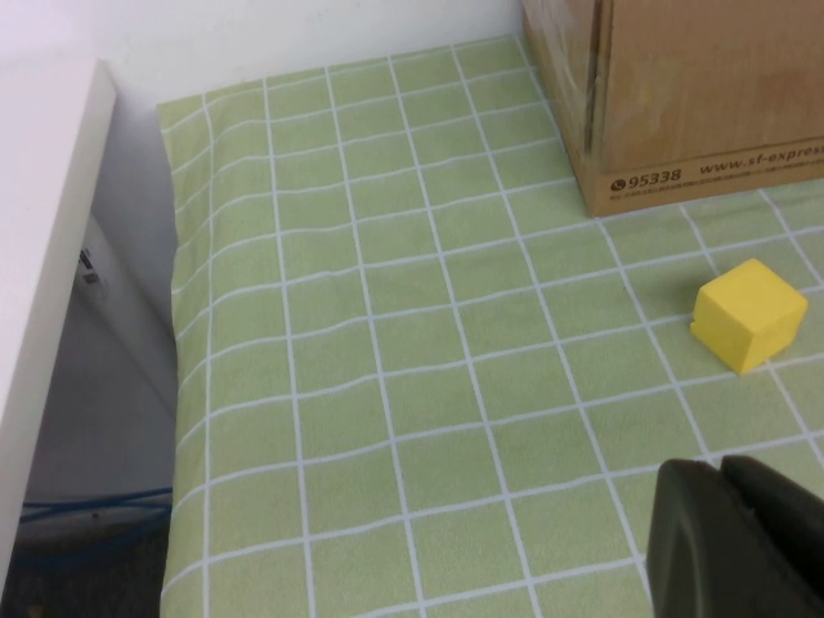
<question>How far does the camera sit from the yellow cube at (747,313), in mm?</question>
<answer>Somewhere near 376 millimetres.</answer>
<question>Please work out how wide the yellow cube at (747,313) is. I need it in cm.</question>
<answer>Roughly 5.3 centimetres.</answer>
